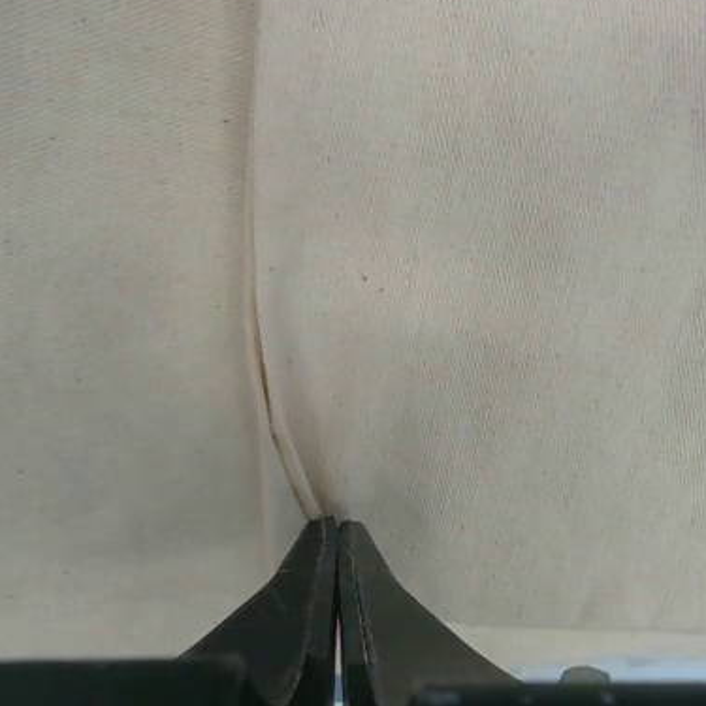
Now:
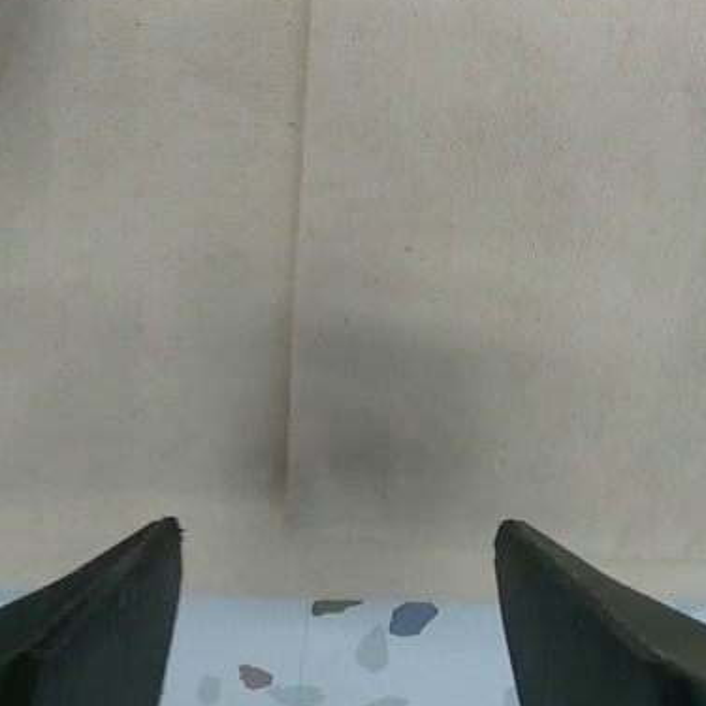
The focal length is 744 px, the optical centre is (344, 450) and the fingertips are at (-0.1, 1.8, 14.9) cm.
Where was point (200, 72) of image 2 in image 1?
[108, 48]
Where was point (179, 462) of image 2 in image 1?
[79, 526]
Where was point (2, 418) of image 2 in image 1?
out of view
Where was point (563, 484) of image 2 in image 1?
[527, 549]
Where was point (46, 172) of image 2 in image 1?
out of view
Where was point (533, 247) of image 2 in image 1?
[509, 283]
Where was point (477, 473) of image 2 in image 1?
[433, 537]
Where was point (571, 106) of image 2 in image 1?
[562, 122]
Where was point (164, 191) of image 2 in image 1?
[60, 196]
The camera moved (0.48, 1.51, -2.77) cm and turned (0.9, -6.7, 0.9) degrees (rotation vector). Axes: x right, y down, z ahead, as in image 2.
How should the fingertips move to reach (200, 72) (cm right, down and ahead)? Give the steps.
Match in image 1: (108, 48)
Lens distortion: small
Corrected for the turn = (108, 48) rotated by (-0.9, 6.7, -0.9) degrees = (196, 78)
Shift in y = 78 − 72 = 6 px, too small to triangulate
Estimated depth ≈ 14.3 cm
Right of the camera = (x − centre x) × depth ÷ focal length = (200 − 344) × 14.3 ÷ 744 = -2.8 cm
Down from the camera = (y − centre y) × depth ÷ focal length = (72 − 450) × 14.3 ÷ 744 = -7.3 cm
From the fingertips = (right, down, depth) − fingertips = (-2.8, -7.3, 14.3) − (-0.1, 1.8, 14.9) = (-2.7, -9.1, -0.6) cm
Would the fingertips close on that exact spot? no
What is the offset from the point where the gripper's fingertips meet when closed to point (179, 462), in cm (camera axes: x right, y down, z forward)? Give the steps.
Match in image 1: (79, 526)
Lens distortion: small
Corrected for the turn = (79, 526) rotated by (-0.9, 6.7, -0.9) degrees = (174, 538)
Shift in y = 538 − 462 = 76 px
Pixels from centre = 538 − 450 = 88 px
Depth = (focal length × move down − pixels from centre × move ahead) ÷ shift = (744 × 1.51 − 88 × (-2.77)) ÷ 76 = (1123.44 − (-243.76)) ÷ 76 = 1367.2 ÷ 76 = 18.0 cm
Right of the camera = (x − centre x) × depth ÷ focal length = (179 − 344) × 18.0 ÷ 744 = -4.0 cm
Down from the camera = (y − centre y) × depth ÷ focal length = (462 − 450) × 18.0 ÷ 744 = 0.3 cm
From the fingertips = (right, down, depth) − fingertips = (-4.0, 0.3, 18.0) − (-0.1, 1.8, 14.9) = (-3.9, -1.5, 3.1) cm
Would the fingertips close on that exact spot? no
